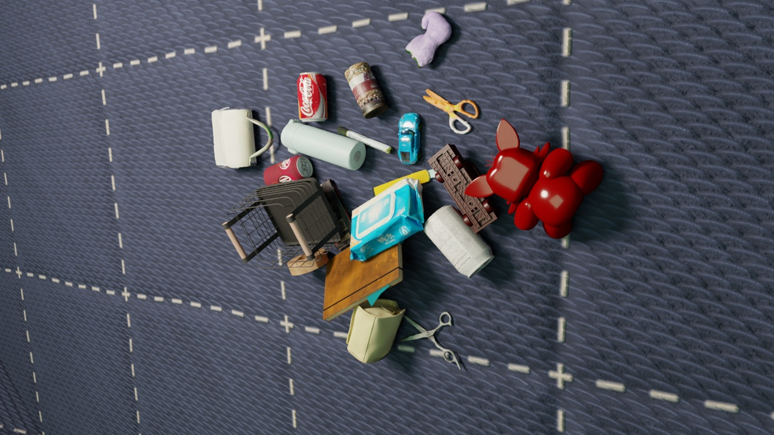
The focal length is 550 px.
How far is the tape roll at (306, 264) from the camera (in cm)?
130.1
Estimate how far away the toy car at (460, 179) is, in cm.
107.4
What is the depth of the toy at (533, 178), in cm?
97.5
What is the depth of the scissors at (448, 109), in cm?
110.0
